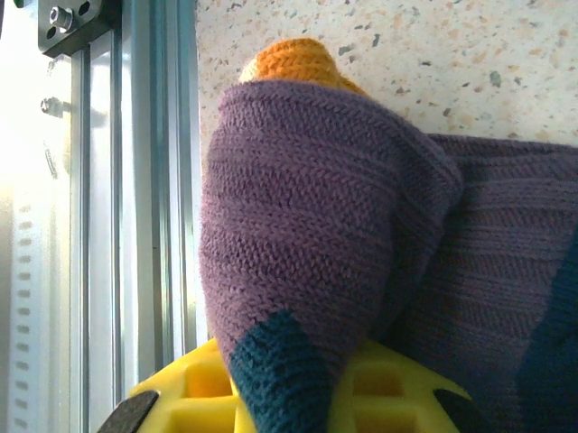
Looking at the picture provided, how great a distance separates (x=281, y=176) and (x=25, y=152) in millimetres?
252

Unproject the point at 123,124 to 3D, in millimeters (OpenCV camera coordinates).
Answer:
(-87, -50, 183)

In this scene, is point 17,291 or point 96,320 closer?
point 96,320

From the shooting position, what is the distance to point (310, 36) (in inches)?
4.92

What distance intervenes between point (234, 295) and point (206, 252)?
0.45 inches

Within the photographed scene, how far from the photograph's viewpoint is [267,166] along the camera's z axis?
6.5 centimetres

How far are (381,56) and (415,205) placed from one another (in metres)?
0.062

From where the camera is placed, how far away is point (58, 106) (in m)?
0.218

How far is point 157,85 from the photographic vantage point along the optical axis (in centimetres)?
18.9

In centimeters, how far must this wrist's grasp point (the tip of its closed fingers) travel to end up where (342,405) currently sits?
3.5

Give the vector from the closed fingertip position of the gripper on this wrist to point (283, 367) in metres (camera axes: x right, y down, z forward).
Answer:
(-0.003, -0.012, -0.038)

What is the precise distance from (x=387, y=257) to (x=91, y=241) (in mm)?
178

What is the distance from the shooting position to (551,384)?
0.252ft

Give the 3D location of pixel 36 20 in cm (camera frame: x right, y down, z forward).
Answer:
(-17.2, -13.6, 23.8)

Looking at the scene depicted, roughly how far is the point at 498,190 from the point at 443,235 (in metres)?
0.016

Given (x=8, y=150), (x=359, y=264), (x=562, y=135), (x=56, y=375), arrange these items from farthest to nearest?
1. (x=8, y=150)
2. (x=56, y=375)
3. (x=562, y=135)
4. (x=359, y=264)

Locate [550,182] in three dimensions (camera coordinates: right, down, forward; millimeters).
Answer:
(58, -8, 78)

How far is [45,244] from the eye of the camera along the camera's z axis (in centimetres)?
21.7

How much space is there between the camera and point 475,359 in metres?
0.082

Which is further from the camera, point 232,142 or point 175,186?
point 175,186

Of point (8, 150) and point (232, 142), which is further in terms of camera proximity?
point (8, 150)

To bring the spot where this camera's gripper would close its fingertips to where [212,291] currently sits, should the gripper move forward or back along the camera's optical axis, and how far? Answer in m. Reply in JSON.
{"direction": "back", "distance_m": 0.027}

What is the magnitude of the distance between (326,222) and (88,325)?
18.0 cm

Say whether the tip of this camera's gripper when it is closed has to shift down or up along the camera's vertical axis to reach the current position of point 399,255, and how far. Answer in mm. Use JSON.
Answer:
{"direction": "up", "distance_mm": 27}

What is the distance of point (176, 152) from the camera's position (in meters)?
0.182

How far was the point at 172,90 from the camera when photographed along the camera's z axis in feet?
0.613

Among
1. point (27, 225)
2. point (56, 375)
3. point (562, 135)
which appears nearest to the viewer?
point (562, 135)
